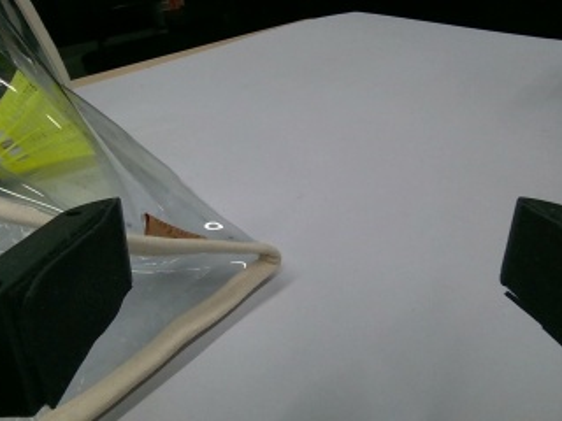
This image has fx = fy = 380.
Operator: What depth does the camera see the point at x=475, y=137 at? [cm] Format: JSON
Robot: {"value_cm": 27.7}
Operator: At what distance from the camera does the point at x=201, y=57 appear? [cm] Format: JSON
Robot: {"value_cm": 44.7}
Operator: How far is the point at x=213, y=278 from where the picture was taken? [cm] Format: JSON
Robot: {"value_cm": 17.6}
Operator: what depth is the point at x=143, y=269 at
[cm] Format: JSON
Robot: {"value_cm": 17.9}
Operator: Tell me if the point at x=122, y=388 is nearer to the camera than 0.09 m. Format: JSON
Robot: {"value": false}
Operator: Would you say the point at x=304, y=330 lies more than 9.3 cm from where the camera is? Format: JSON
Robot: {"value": true}
